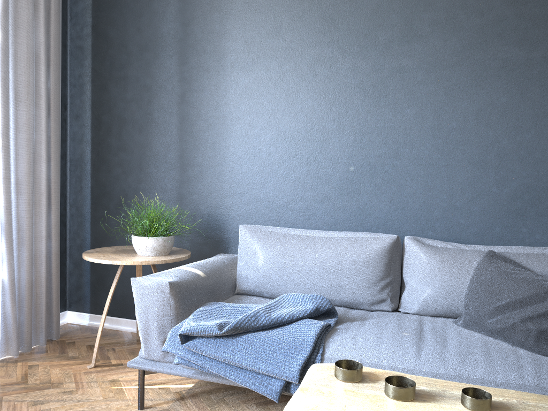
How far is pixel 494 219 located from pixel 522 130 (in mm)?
472

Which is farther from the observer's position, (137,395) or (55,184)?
(55,184)

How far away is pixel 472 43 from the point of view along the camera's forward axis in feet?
8.09

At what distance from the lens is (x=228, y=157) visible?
292 cm

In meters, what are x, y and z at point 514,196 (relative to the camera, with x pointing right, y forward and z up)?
(1.24, 2.45, 0.08)

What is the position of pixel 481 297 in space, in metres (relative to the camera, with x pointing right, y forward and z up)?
(0.87, 1.99, -0.36)

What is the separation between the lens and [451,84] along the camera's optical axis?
2.51 m

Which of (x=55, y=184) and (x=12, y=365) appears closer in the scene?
(x=12, y=365)

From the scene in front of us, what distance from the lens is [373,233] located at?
245 centimetres

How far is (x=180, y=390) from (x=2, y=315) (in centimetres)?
113

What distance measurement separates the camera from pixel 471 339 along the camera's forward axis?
1.94m

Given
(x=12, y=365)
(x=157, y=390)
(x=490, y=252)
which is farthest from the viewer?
(x=12, y=365)

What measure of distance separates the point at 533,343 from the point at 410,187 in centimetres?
105

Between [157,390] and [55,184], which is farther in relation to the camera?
[55,184]

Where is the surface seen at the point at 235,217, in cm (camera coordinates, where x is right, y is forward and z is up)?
(-24, 293, -2)

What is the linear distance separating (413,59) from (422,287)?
48.0 inches

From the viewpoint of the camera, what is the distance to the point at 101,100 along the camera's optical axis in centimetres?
318

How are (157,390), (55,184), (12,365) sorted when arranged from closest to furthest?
(157,390)
(12,365)
(55,184)

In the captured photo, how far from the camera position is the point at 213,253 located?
2986mm

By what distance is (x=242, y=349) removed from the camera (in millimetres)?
1900

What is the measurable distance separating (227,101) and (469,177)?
1460 mm

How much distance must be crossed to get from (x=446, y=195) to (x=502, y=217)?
300mm

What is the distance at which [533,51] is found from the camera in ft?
7.82
